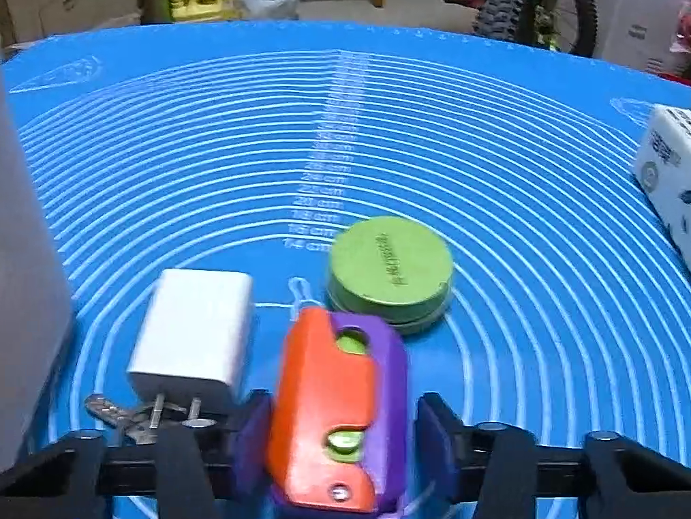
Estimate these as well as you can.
### Verify: width of the orange toy > 8 centimeters?
a: Yes
b: No
b

### Tell me the distance from the viewpoint to the orange toy.
a: 12.7 centimeters
b: 6.5 centimeters
a

